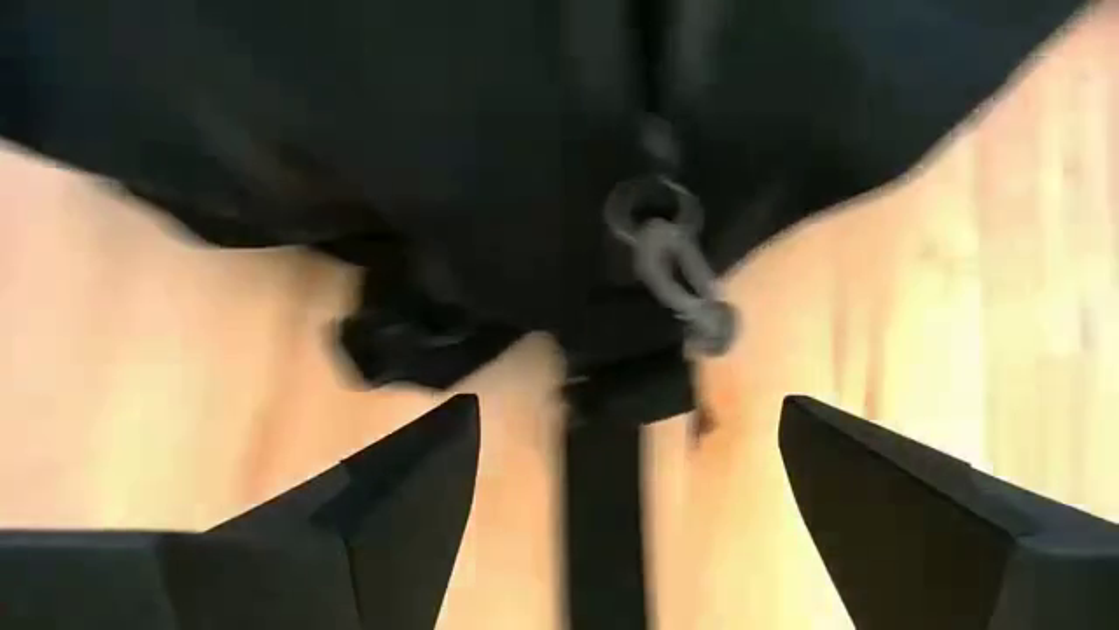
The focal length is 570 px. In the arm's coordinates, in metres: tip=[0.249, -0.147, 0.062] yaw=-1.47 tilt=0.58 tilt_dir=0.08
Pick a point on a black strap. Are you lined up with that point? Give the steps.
Black strap: pixel (602, 515)
Going straight down, the gripper lands at: (598, 431)
Offset right in the picture ≈ 0.001 m
Offset up in the picture ≈ -0.023 m
Picture right, in the arm's axes = (cos(yaw), sin(yaw)) = (cos(-1.47), sin(-1.47)) = (0.101, -0.995)
Picture up, in the arm's axes = (-sin(yaw), cos(yaw)) = (0.995, 0.101)
Move = offset right · picture right + offset up · picture up = 0.001 · (0.101, -0.995) + (-0.023) · (0.995, 0.101) = (-0.023, -0.003) m
Goal = tip + move = (0.249, -0.147) + (-0.023, -0.003) = (0.226, -0.150) m
Length of the move = √((-0.023)² + (-0.003)²) = 0.023 m
Lined up (within 0.02 m)? 0.023 ≥ 0.02, so no
